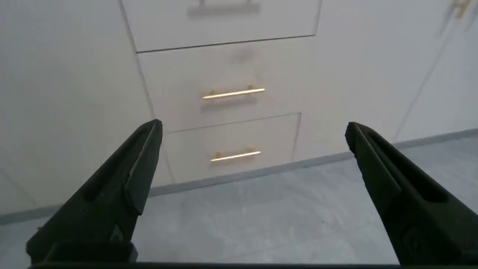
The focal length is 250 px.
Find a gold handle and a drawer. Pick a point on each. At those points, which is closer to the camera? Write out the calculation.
Gold handle: at (252, 90), depth ≈ 63.0 cm
Drawer: at (172, 23), depth ≈ 48.7 cm
Comparison: 48.7 < 63.0
Closer: drawer
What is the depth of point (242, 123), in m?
0.713
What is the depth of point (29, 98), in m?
0.511
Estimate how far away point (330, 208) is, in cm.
83.6
